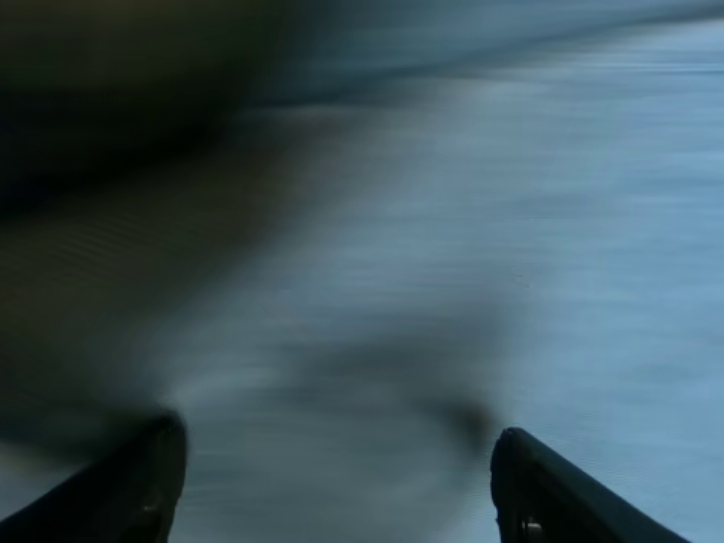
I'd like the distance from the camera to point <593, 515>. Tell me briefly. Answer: The scene depth at point <593, 515> is 6.3 cm.
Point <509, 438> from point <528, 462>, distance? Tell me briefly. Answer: From point <509, 438> to point <528, 462> it is 1.0 cm.
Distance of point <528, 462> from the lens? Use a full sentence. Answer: Seen from the camera, point <528, 462> lies at a depth of 8.1 cm.
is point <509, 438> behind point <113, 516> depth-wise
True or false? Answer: true
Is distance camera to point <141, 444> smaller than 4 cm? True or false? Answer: false
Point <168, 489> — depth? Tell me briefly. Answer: The camera is separated from point <168, 489> by 8.6 cm.
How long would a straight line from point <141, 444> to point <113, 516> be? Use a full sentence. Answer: Taking depth into account, point <141, 444> and point <113, 516> are 1.3 cm apart.
